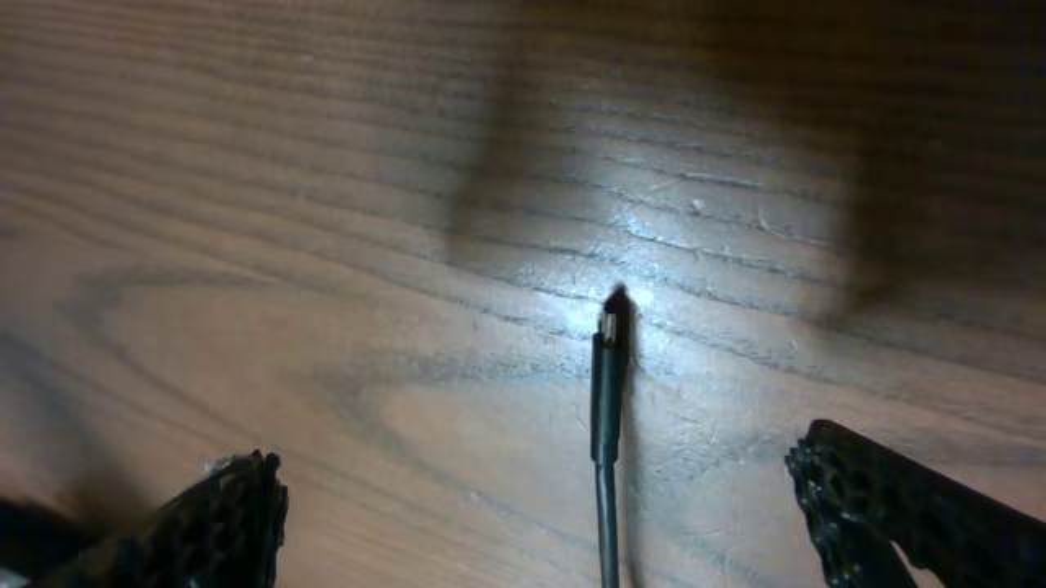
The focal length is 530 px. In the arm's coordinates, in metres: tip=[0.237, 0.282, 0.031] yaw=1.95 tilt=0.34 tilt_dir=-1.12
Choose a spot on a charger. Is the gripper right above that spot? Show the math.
Charger: at (607, 400)
Going straight down, the gripper lands at: (573, 367)
Offset right in the image: about 0.009 m
Offset up in the image: about -0.005 m
Image right, in the arm's axes = (cos(yaw), sin(yaw)) = (cos(1.95), sin(1.95)) = (-0.370, 0.929)
Image up, in the arm's axes = (-sin(yaw), cos(yaw)) = (-0.929, -0.370)
Move = offset right * image right + offset up * image up = 0.009 * (-0.370, 0.929) + (-0.005) * (-0.929, -0.370) = (0.001, 0.010) m
Goal = tip + move = (0.237, 0.282) + (0.001, 0.010) = (0.238, 0.292) m
Length of the move = sqrt(0.001^2 + 0.010^2) = 0.010 m
Lined up (within 0.02 m)? 0.010 < 0.02, so yes
